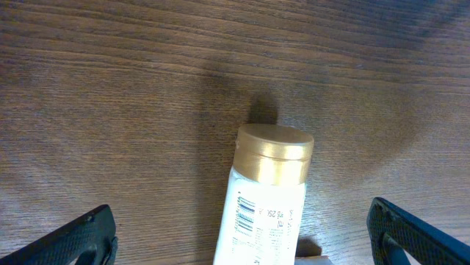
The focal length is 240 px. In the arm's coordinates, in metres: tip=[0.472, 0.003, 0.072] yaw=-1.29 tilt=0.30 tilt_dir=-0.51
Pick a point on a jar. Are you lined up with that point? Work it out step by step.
Jar: at (261, 217)
Spot straight below the gripper: (210, 152)
Error right in the image ≈ 0.025 m
Error up in the image ≈ -0.028 m
Image right, in the arm's axes = (cos(yaw), sin(yaw)) = (cos(-1.29), sin(-1.29)) = (0.277, -0.961)
Image up, in the arm's axes = (-sin(yaw), cos(yaw)) = (0.961, 0.277)
Move = error right × image right + error up × image up = 0.025 × (0.277, -0.961) + (-0.028) × (0.961, 0.277) = (-0.020, -0.032) m
Target = tip + move = (0.472, 0.003) + (-0.020, -0.032) = (0.452, -0.029) m
Length of the move = √((-0.020)² + (-0.032)²) = 0.038 m
Lined up (within 0.02 m)? 0.038 ≥ 0.02, so no
